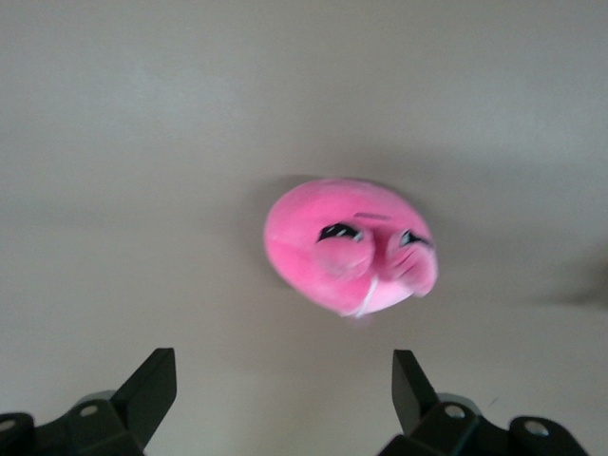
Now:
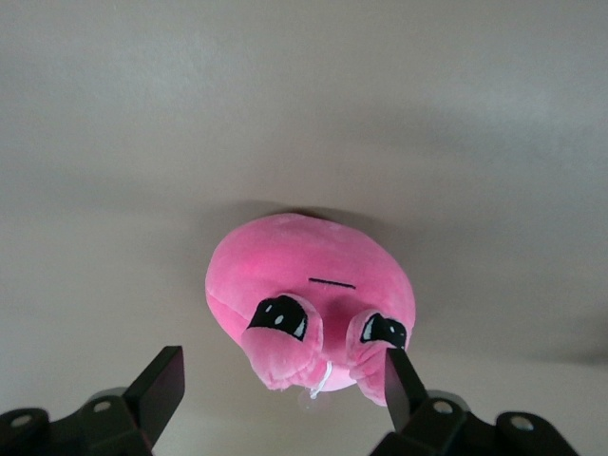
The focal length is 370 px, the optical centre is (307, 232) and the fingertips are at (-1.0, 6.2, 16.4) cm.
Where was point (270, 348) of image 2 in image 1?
[339, 247]
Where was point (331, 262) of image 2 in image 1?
[370, 202]
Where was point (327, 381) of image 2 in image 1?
[370, 301]
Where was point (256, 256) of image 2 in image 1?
[311, 203]
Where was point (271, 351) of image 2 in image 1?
[340, 249]
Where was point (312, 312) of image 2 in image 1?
[362, 229]
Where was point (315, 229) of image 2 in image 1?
[353, 184]
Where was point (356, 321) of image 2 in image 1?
[394, 236]
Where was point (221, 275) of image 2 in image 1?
[283, 222]
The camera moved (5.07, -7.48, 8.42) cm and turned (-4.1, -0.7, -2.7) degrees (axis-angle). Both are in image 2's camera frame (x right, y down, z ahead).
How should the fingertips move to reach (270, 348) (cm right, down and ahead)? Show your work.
In image 1: (339, 247)
Lens distortion: small
With the camera's turn undone = (339, 247) rotated by (4.1, 0.7, 2.7) degrees = (343, 222)
Disparity in y = 222 - 348 = -126 px
Pixels from centre = 222 - 232 = -10 px
Depth = (focal length × move down - pixels from centre × move ahead) / disparity = (370 × (-7.48) - (-10) × 8.42) / (-126) = (-2767.6 - (-84.2)) / (-126) = -2683.4 / (-126) = 21.3 cm
Right of the camera = (x - centre x) × depth / focal length = (270 - 307) × 21.3 / 370 = -2.1 cm
Down from the camera = (y - centre y) × depth / focal length = (348 - 232) × 21.3 / 370 = 6.7 cm
Offset = (right, down, depth) - fingertips = (-2.1, 6.7, 21.3) - (-1.0, 6.2, 16.4) = (-1.1, 0.5, 4.9) cm
Between the fingers? no
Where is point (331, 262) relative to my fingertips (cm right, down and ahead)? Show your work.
In image 1: (370, 202)
Lens distortion: small
With the camera's turn undone = (370, 202) rotated by (4.1, 0.7, 2.7) degrees = (377, 178)
Disparity in y = 178 - 262 = -84 px
Pixels from centre = 178 - 232 = -54 px
Depth = (focal length × move down - pixels from centre × move ahead) / disparity = (370 × (-7.48) - (-54) × 8.42) / (-84) = (-2767.6 - (-454.68)) / (-84) = -2312.92 / (-84) = 27.5 cm
Right of the camera = (x - centre x) × depth / focal length = (331 - 307) × 27.5 / 370 = 1.8 cm
Down from the camera = (y - centre y) × depth / focal length = (262 - 232) × 27.5 / 370 = 2.2 cm
Offset = (right, down, depth) - fingertips = (1.8, 2.2, 27.5) - (-1.0, 6.2, 16.4) = (2.8, -4.0, 11.1) cm
Between the fingers? no
